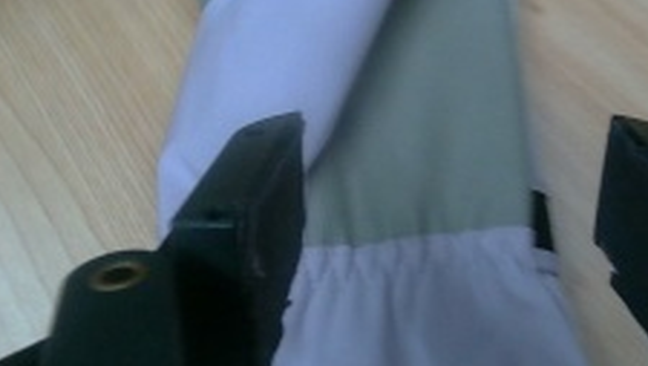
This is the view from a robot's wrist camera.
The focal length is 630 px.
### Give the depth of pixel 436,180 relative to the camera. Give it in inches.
Approximately 6.2 in

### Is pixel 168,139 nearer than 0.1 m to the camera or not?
No

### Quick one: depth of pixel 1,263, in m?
Approximately 0.194 m

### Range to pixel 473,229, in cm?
Approximately 15.0 cm

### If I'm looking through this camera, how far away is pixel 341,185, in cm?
Approximately 16.0 cm

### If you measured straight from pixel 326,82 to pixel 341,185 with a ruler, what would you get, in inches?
Approximately 1.0 in

